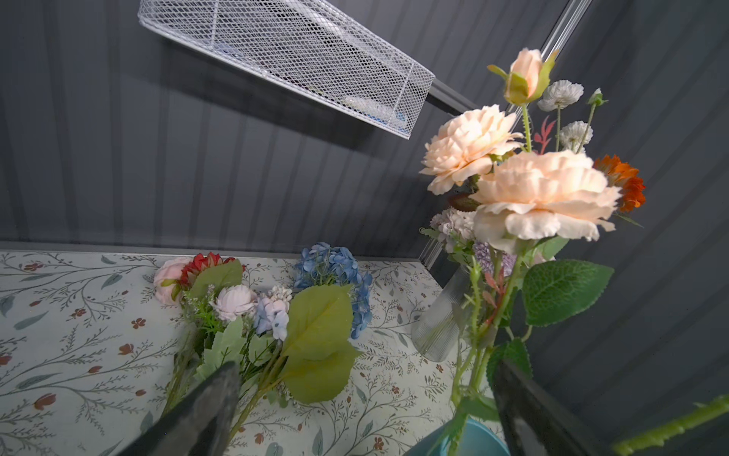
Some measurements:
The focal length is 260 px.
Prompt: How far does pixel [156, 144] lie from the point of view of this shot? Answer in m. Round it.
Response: roughly 0.43 meters

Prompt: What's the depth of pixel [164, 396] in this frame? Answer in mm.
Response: roughly 317 millimeters

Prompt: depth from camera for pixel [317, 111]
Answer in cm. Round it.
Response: roughly 51 centimeters

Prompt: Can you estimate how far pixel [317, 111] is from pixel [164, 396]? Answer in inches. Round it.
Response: roughly 19 inches

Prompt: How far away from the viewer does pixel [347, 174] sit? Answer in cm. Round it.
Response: roughly 61 centimeters

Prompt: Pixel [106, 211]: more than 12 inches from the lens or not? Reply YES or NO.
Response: YES

